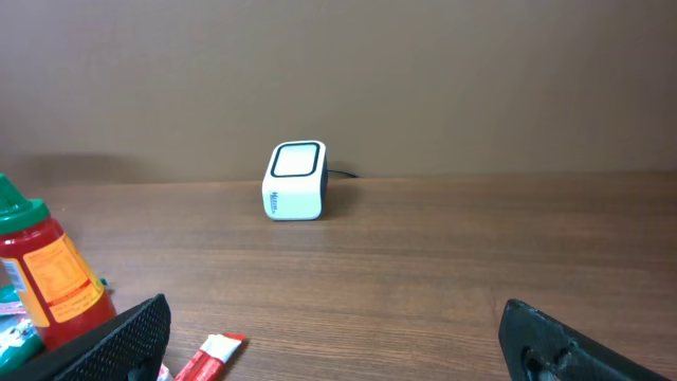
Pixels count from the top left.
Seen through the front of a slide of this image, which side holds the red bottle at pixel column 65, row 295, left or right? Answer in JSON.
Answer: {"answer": "left"}
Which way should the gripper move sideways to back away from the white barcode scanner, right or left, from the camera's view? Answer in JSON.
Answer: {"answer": "right"}
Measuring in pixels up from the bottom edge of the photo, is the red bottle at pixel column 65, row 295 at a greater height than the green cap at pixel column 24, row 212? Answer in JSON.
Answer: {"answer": "no"}
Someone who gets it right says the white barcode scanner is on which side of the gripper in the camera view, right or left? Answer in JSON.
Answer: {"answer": "left"}
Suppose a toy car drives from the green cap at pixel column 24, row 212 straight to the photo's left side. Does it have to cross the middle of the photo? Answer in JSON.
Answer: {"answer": "no"}
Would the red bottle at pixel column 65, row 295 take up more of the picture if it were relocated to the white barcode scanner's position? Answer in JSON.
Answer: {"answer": "no"}
